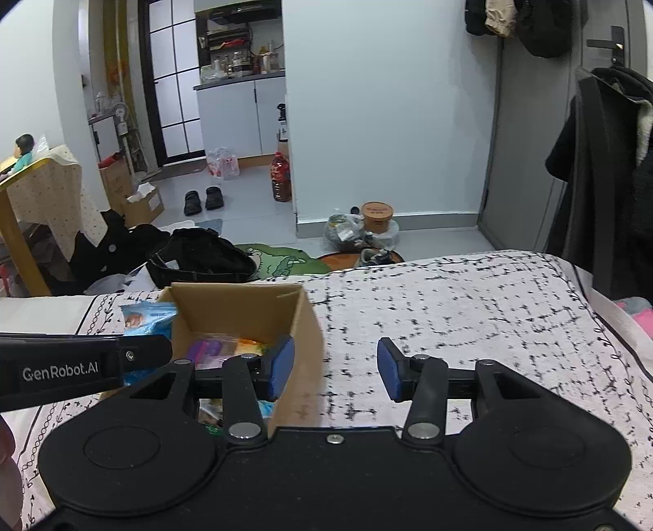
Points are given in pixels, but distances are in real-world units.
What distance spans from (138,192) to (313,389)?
1942mm

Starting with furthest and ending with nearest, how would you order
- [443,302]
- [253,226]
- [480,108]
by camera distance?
[253,226] → [480,108] → [443,302]

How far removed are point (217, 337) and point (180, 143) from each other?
3.050 meters

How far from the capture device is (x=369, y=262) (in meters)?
1.073

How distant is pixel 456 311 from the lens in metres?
0.357

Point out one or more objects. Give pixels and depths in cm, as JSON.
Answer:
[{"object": "box", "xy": [302, 327], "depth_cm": 24.8}]

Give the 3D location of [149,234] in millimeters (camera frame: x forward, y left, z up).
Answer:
(1265, 898, 163)

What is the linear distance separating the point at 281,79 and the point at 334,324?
228.3 centimetres

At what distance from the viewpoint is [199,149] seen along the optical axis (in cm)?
270.2

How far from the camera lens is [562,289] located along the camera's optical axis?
1.155 feet

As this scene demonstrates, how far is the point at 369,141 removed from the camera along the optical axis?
1.246m

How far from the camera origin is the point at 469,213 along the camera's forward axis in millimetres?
1457

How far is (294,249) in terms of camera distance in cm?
136.6

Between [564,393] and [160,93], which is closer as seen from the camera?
[564,393]

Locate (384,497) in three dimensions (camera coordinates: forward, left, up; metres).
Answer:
(0.039, -0.008, -0.037)

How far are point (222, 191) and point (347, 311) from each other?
1.900 meters

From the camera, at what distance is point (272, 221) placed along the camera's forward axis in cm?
159.1

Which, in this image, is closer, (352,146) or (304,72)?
(304,72)
